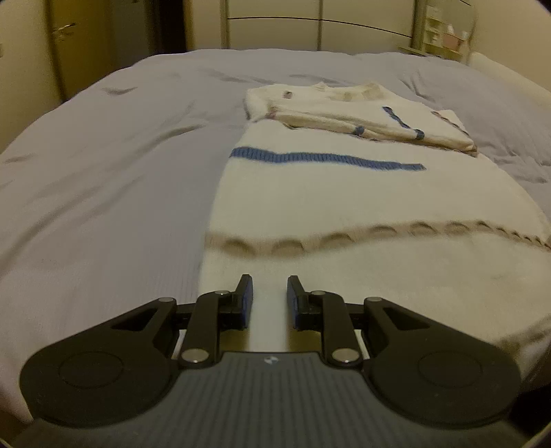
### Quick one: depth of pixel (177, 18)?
141.6 centimetres

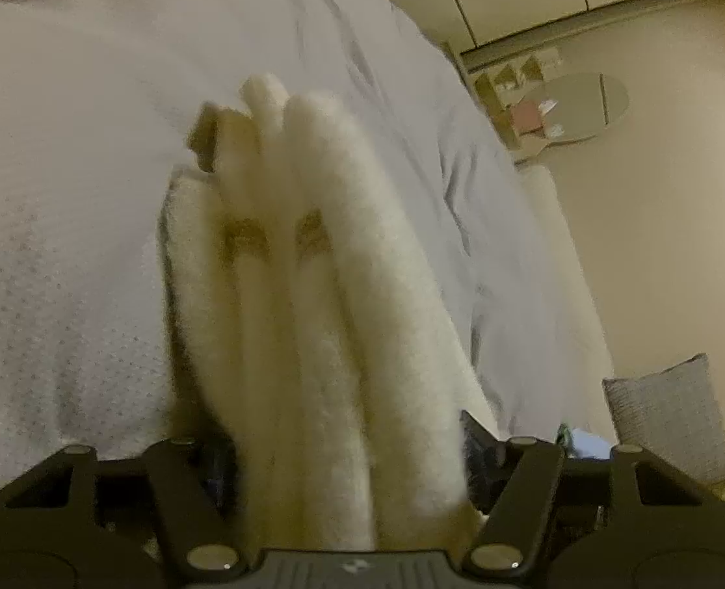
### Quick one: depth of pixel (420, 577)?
5.6 centimetres

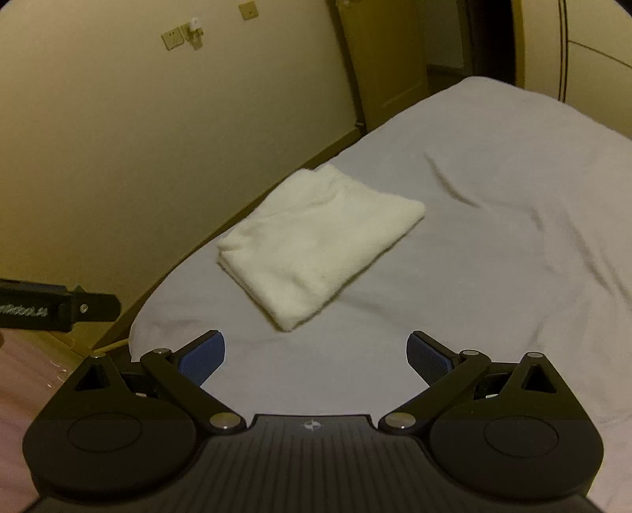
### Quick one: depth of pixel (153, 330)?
47.6 centimetres

